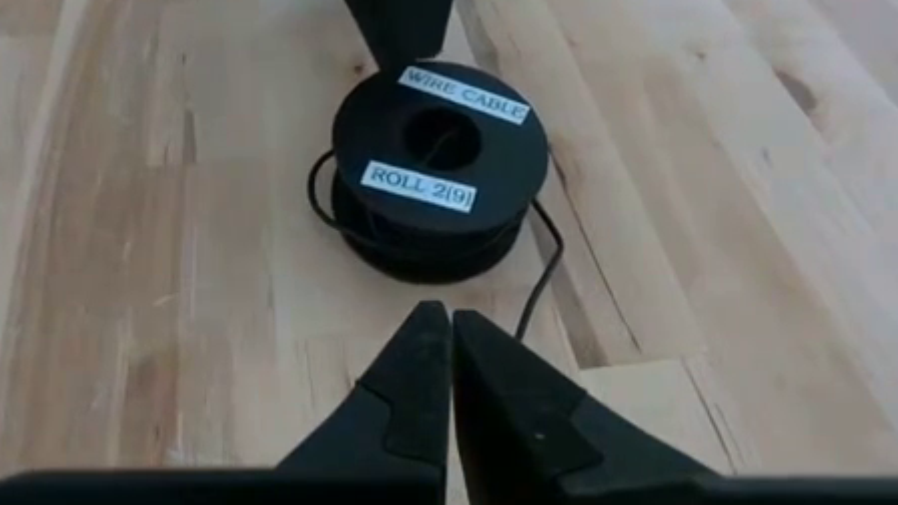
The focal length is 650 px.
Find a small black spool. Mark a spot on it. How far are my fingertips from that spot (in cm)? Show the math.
Where the fingertips would meet: at (453, 332), depth ~ 10.9 cm
Small black spool: at (407, 129), depth ~ 20.4 cm
Ahead = object depth - fingertip depth = 20.4 - 10.9 = 9.5 cm
Right of the fingertips ~ -0.5 cm
Down from the fingertips ~ -4.8 cm
Distance = sqrt(ahead**2 + right**2 + down**2) = sqrt(9.5**2 + (-0.5)**2 + (-4.8)**2) = 10.7 cm
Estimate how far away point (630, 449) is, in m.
0.062
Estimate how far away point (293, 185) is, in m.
0.234
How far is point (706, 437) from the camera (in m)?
0.186
